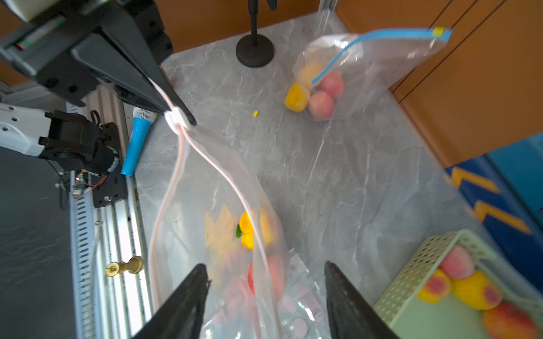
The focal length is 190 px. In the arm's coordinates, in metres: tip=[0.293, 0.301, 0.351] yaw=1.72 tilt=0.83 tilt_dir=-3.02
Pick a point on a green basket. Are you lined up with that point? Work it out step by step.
Green basket: pixel (411, 282)
Going straight down, the gripper lands at: (261, 251)
Error right in the picture ~ 0.272 m
Error up in the picture ~ -0.044 m
Picture right, in the arm's axes = (cos(yaw), sin(yaw)) = (cos(1.72), sin(1.72)) = (-0.149, 0.989)
Picture up, in the arm's axes = (-sin(yaw), cos(yaw)) = (-0.989, -0.149)
Move = error right * picture right + error up * picture up = 0.272 * (-0.149, 0.989) + (-0.044) * (-0.989, -0.149) = (0.003, 0.276) m
Target = tip + move = (0.293, 0.301) + (0.003, 0.276) = (0.296, 0.577) m
Length of the move = sqrt(0.003**2 + 0.276**2) = 0.276 m
Lined up (within 0.02 m)? 0.276 >= 0.02, so no
